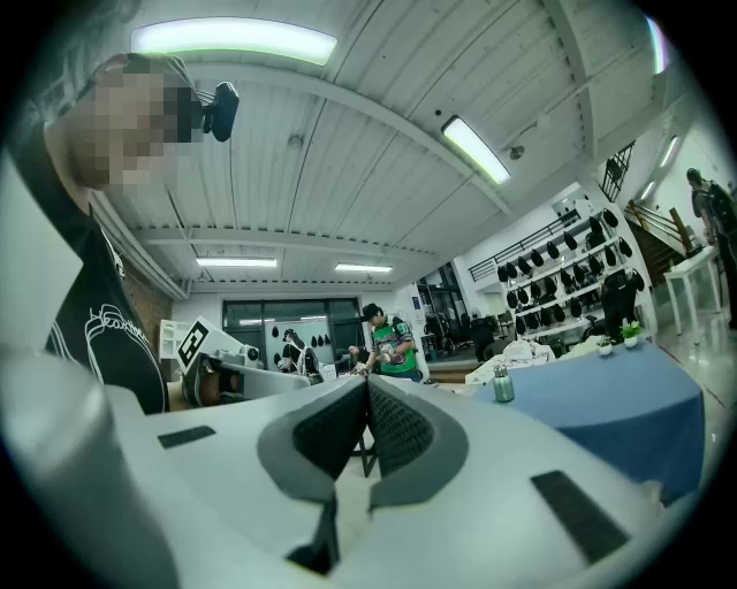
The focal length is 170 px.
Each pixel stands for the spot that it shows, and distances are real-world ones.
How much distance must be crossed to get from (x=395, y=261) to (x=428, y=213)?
1572 mm

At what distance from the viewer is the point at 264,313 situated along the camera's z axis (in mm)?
3752

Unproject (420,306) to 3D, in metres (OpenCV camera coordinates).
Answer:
(1.827, 0.531, 5.756)

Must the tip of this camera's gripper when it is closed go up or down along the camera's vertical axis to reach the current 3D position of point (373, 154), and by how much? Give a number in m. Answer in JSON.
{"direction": "up", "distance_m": 1.417}

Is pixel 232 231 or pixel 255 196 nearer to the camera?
pixel 255 196

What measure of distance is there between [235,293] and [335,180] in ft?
11.043

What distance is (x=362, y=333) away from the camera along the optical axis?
187.57 inches

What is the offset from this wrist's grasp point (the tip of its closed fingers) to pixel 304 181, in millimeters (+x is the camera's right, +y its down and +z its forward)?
(-662, -1229, 1510)

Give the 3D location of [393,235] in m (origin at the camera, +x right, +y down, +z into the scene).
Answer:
(0.452, -0.973, 2.923)

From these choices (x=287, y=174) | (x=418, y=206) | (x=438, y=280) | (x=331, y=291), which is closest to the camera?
(x=287, y=174)

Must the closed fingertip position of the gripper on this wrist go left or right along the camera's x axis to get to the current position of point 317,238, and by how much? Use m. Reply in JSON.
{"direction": "left", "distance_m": 0.756}

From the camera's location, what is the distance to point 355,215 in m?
2.300

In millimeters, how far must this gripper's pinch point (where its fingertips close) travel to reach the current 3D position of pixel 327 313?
4564

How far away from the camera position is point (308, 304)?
171.73 inches

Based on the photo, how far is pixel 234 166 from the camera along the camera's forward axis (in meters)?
1.192

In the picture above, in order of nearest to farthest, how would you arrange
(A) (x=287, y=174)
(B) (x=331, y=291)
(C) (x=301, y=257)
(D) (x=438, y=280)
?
(A) (x=287, y=174) → (C) (x=301, y=257) → (B) (x=331, y=291) → (D) (x=438, y=280)

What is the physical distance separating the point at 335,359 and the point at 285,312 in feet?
5.628

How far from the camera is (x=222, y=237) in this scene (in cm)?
185.1

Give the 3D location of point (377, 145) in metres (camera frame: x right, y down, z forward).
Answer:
(0.095, -1.399, 1.378)

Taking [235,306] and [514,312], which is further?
[235,306]

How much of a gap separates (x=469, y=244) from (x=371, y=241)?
217.5cm

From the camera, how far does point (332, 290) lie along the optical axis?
449.1 centimetres

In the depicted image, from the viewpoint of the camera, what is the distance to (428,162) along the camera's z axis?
1.628 meters

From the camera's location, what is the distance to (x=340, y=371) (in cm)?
395.9

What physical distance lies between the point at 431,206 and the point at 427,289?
12.911 feet

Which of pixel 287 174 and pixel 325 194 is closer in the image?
pixel 287 174

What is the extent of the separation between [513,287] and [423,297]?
12.134ft
